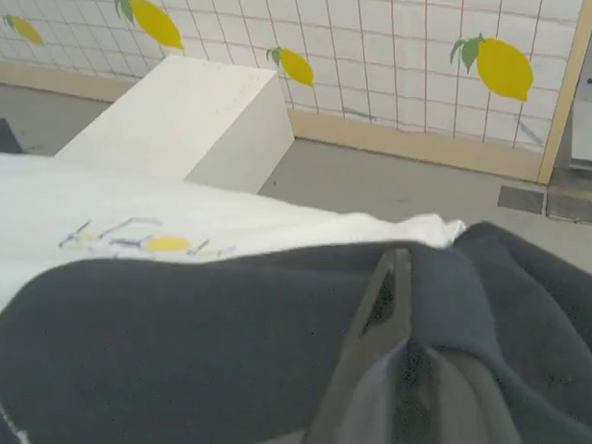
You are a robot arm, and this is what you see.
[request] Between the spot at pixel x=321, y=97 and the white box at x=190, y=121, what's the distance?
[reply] about 0.218 m
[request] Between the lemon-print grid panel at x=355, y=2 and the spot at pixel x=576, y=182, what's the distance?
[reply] about 0.455 m
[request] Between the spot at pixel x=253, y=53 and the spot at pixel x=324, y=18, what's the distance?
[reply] about 0.164 m
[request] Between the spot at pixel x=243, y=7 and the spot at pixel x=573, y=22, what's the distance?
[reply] about 0.485 m
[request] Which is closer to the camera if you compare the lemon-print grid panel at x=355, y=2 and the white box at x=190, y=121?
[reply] the lemon-print grid panel
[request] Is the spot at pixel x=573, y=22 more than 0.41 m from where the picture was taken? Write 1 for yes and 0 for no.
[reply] 1
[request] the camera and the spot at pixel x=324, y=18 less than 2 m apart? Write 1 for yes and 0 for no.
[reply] 1
